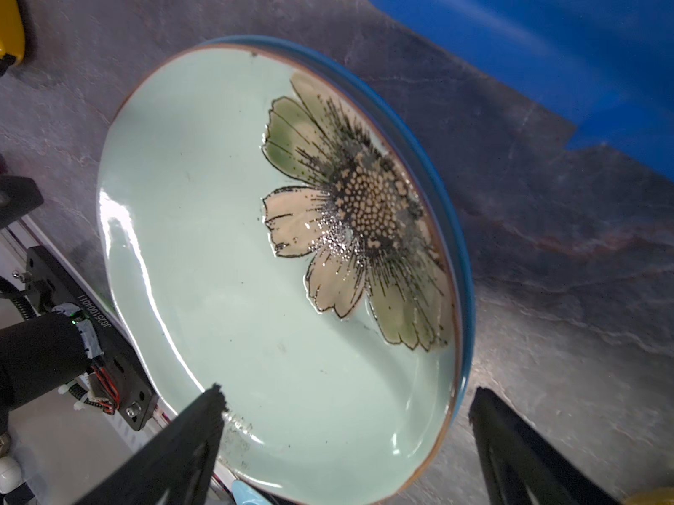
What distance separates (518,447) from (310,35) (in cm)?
16.7

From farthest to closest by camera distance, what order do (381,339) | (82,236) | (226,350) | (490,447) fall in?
(82,236) > (226,350) > (381,339) > (490,447)

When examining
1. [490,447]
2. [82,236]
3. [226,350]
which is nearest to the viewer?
[490,447]

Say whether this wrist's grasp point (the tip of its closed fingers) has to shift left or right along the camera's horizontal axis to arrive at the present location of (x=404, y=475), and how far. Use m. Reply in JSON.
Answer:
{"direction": "right", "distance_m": 0.024}

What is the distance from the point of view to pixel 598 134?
0.313 ft

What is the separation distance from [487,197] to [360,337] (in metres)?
0.077

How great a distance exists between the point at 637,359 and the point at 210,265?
7.58 inches

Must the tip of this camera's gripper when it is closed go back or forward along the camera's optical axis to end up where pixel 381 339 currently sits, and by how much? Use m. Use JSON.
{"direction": "forward", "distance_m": 0.022}

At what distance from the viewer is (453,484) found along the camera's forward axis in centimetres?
15.5

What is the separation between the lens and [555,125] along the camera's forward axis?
101mm

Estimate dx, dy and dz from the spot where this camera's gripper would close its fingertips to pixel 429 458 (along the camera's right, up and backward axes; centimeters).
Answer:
(3.2, -2.4, -1.1)

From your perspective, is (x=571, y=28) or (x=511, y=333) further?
(x=511, y=333)

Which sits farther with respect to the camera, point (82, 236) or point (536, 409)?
point (82, 236)

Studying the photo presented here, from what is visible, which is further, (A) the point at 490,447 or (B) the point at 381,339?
(B) the point at 381,339

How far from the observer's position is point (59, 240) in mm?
287

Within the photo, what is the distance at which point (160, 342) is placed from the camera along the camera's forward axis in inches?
7.12

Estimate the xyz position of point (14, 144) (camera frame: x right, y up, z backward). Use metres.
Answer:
(-0.312, 0.098, -0.284)

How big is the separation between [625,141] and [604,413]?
0.102 metres

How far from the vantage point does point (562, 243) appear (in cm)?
10.9

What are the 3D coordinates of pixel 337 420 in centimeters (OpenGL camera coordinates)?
(0.1, -7.6, -13.9)

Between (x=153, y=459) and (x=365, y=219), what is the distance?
0.085 meters

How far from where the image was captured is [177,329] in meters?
0.178

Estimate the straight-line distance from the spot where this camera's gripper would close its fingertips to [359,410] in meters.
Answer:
0.043

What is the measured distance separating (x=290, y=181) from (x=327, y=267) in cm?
3.8

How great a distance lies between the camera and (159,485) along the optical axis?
0.068 m

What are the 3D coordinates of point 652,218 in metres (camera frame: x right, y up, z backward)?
(0.111, 0.011, -0.095)

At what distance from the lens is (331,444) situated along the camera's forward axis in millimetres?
142
